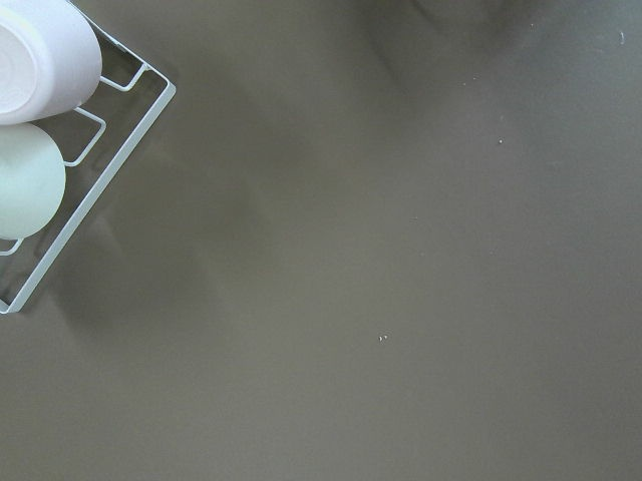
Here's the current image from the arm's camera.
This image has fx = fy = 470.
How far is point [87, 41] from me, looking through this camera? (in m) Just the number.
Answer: 0.272
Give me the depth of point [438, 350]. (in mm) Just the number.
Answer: 358
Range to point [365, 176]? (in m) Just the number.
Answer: 0.364
